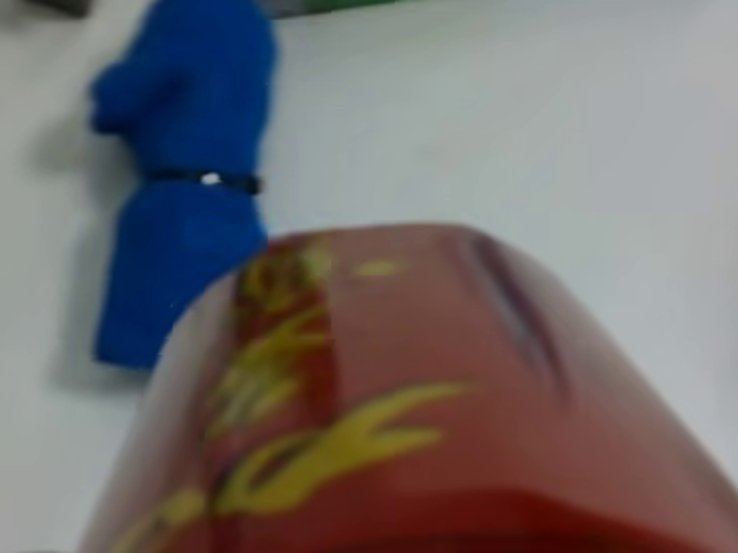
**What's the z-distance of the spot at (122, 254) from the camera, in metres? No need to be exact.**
0.48m.

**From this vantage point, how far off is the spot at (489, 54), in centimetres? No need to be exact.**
55cm.

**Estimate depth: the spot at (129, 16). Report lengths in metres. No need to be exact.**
0.55m.

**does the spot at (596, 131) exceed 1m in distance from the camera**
No.

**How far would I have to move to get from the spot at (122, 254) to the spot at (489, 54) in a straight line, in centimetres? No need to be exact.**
19cm.

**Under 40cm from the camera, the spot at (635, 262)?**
No.

